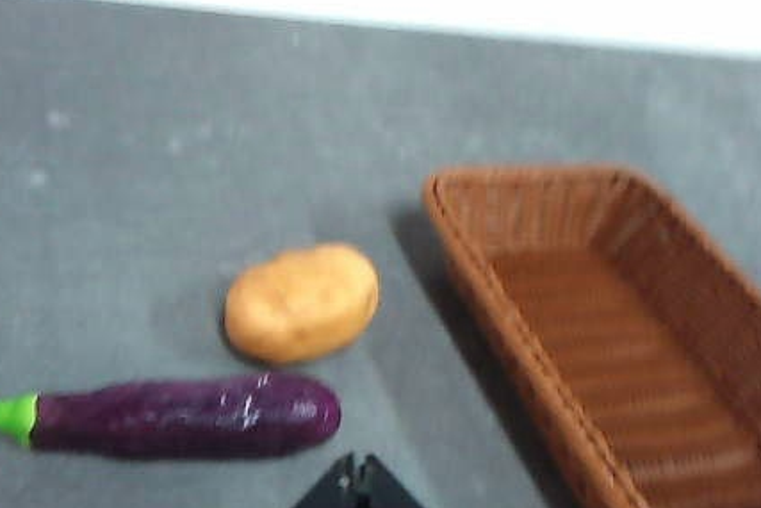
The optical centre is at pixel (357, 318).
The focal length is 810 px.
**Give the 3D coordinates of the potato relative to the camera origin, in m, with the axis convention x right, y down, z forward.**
[-0.030, -0.008, 0.430]

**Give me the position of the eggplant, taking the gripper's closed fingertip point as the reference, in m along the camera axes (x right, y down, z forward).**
[-0.051, 0.019, 0.255]

